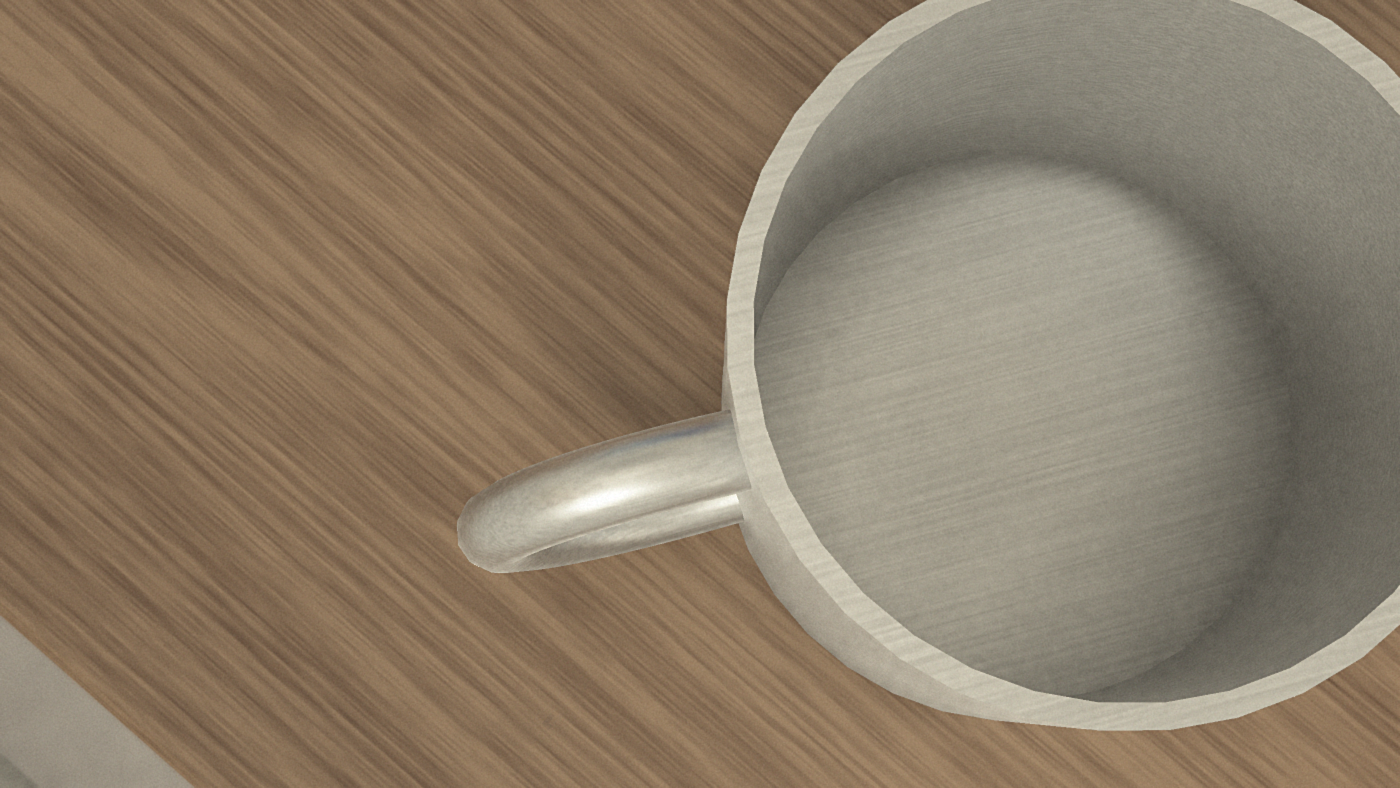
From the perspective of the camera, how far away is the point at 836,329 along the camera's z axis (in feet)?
1.00

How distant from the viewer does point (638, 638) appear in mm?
302

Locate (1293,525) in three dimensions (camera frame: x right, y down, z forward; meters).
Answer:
(0.085, 0.019, 0.290)

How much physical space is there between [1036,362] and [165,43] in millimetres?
144

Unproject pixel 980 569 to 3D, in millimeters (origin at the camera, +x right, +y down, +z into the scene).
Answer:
(42, 26, 299)

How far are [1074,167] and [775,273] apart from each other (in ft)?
0.18

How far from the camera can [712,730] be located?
0.30m

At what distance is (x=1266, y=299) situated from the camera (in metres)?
0.30

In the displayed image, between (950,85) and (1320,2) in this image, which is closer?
(950,85)

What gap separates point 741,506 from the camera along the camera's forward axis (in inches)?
10.93

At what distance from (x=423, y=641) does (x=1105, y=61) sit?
0.426ft

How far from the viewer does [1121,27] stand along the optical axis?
248 mm

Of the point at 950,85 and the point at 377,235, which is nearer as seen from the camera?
the point at 950,85

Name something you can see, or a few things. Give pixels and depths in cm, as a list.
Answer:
- mug [1049,368]: 30.4 cm

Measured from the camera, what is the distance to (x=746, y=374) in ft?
0.74

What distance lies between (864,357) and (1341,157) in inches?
3.16

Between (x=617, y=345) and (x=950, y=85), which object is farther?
(x=617, y=345)

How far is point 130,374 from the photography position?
1.010ft
